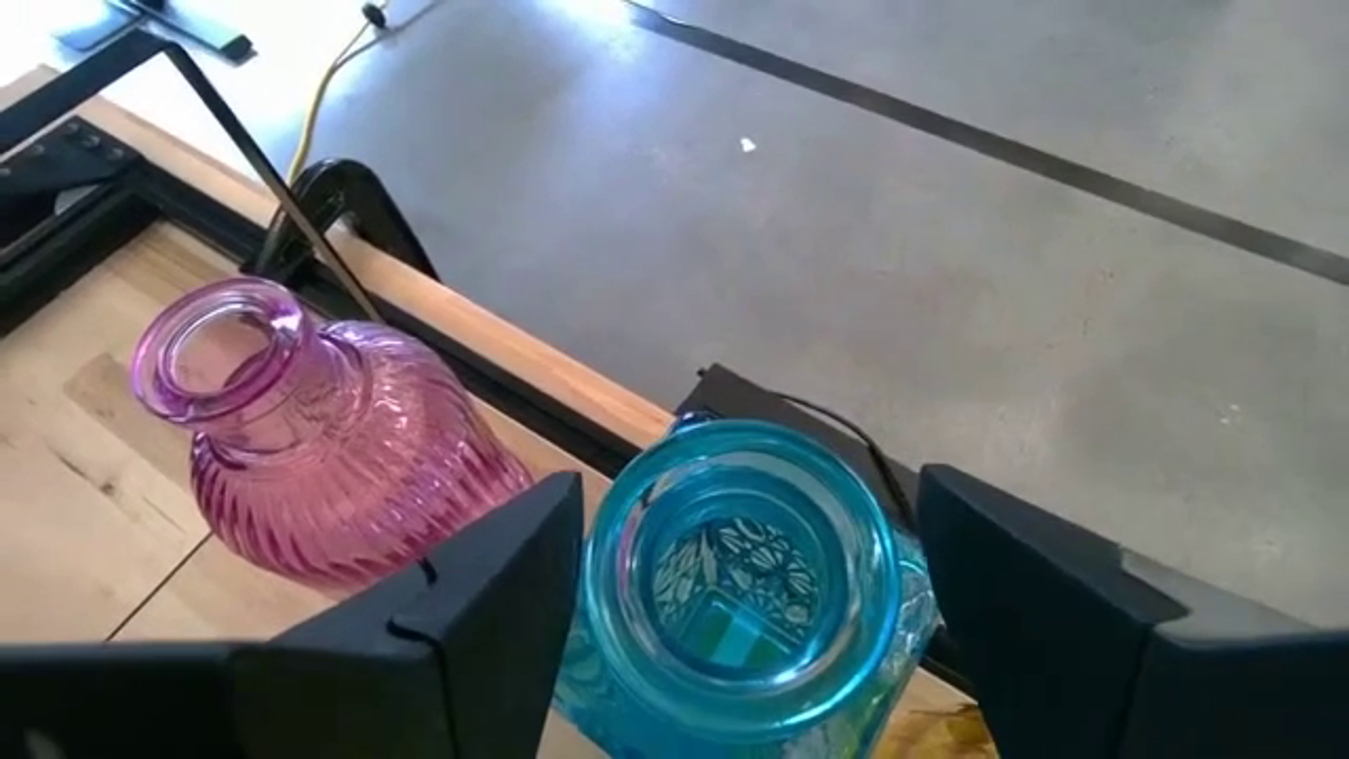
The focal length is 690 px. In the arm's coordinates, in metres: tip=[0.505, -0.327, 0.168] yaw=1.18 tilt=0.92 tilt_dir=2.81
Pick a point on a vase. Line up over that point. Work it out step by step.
Vase: pixel (743, 559)
Where the gripper would land: (754, 505)
Offset right in the image: about -0.002 m
Offset up in the image: about -0.007 m
Image right, in the arm's axes = (cos(yaw), sin(yaw)) = (cos(1.18), sin(1.18)) = (0.381, 0.925)
Image up, in the arm's axes = (-sin(yaw), cos(yaw)) = (-0.925, 0.381)
Move = offset right * image right + offset up * image up = -0.002 * (0.381, 0.925) + (-0.007) * (-0.925, 0.381) = (0.006, -0.005) m
Target = tip + move = (0.505, -0.327) + (0.006, -0.005) = (0.511, -0.332) m
Distance to move = sqrt(0.006^2 + (-0.005)^2) = 0.008 m
Lined up to begin with (within 0.02 m)? 0.008 < 0.02, so yes
